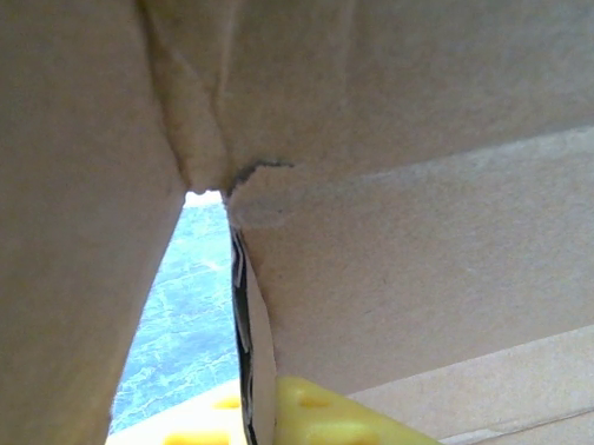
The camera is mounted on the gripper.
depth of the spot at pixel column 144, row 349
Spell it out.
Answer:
two hundred ninety-five millimetres
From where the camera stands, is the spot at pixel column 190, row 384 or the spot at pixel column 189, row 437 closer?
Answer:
the spot at pixel column 189, row 437
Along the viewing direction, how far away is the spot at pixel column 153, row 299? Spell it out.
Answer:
three hundred thirty-six millimetres
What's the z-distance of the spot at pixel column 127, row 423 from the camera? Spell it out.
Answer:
two hundred fifty millimetres
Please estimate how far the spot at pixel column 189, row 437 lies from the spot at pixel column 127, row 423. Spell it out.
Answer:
two hundred twelve millimetres
